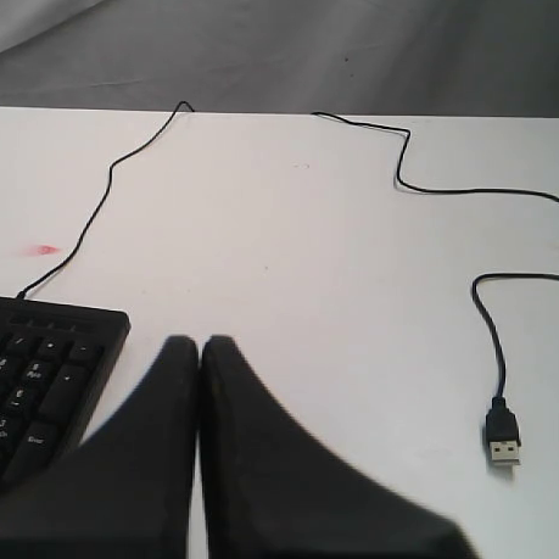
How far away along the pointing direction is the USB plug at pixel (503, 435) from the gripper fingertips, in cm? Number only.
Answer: 15.1
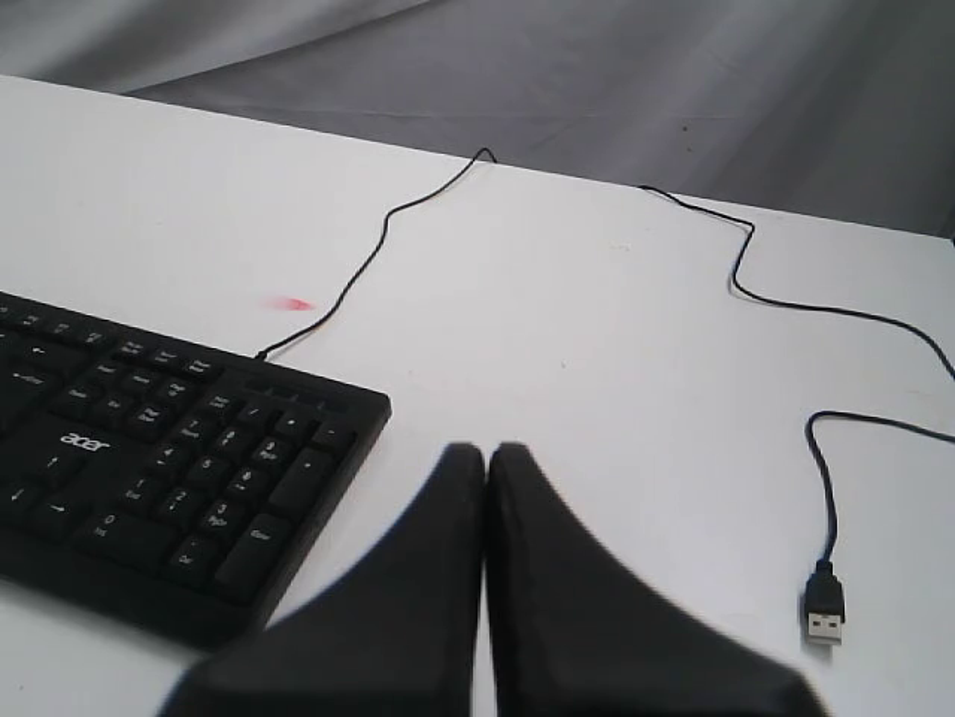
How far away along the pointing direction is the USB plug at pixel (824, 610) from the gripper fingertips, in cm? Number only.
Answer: 14.7
